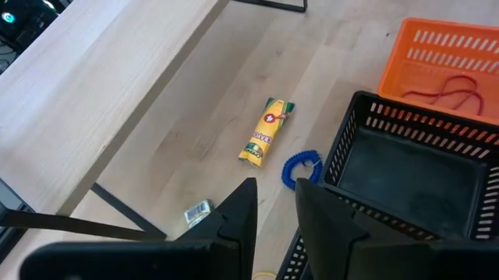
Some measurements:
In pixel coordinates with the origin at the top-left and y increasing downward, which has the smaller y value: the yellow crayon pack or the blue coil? The yellow crayon pack
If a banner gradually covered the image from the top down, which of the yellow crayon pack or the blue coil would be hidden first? The yellow crayon pack
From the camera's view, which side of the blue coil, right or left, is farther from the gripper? Right
